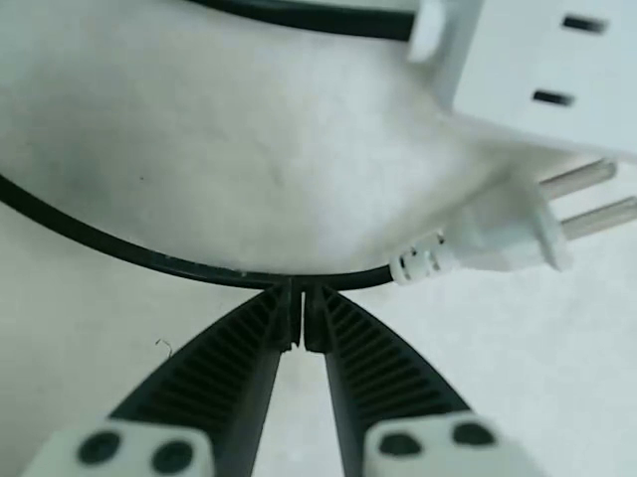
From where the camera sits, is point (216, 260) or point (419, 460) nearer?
point (419, 460)

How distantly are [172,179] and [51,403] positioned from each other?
109 mm

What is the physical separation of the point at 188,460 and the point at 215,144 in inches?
3.56

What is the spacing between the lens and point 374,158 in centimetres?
13.7

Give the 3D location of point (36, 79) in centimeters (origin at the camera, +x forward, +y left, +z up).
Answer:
(12.5, 8.1, 4.4)

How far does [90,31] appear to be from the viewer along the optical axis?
11.8 centimetres

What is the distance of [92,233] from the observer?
0.142 metres

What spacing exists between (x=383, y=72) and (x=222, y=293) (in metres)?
0.087

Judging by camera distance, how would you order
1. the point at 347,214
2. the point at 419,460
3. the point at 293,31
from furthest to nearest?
the point at 347,214 > the point at 293,31 > the point at 419,460

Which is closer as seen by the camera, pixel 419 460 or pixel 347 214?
pixel 419 460

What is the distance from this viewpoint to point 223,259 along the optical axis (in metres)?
0.157

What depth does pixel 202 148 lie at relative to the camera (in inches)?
5.33

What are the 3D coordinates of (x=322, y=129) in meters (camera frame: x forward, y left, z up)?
(0.132, 0.001, 0.032)

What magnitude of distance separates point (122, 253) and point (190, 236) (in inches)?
0.85

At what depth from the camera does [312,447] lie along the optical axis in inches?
7.61

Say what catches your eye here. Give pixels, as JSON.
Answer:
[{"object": "white two-prong plug", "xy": [498, 238]}, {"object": "white socket block", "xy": [537, 59]}]

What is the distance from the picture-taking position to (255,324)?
0.369ft

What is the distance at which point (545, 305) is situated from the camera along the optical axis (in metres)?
0.155
